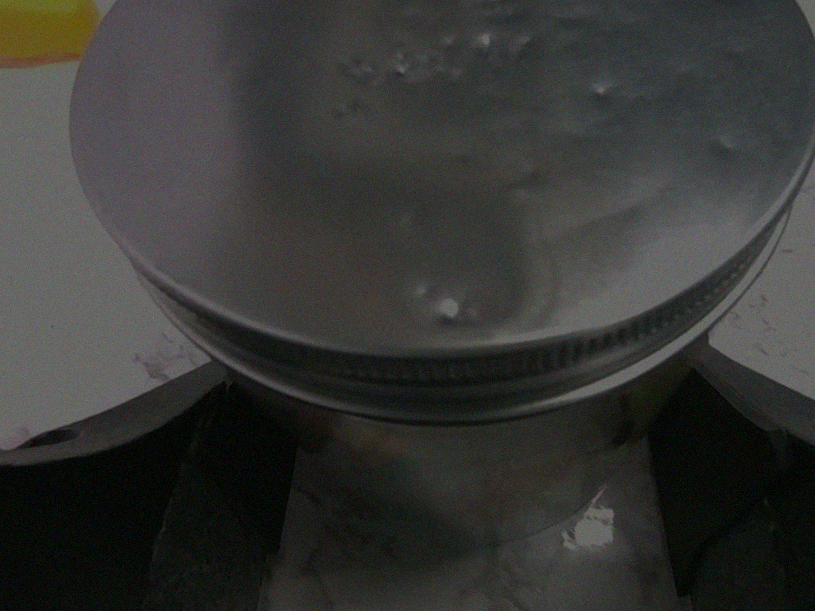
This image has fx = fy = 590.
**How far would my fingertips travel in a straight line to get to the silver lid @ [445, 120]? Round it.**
about 9 centimeters

